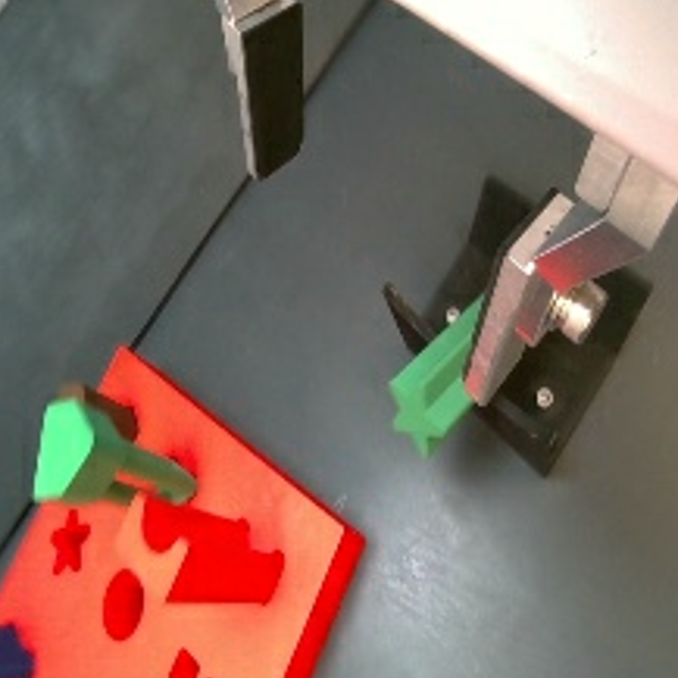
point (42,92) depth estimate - 0.409 m
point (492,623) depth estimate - 0.304 m
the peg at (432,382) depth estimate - 0.252 m
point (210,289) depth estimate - 0.453 m
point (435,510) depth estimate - 0.334 m
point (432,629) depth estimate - 0.314 m
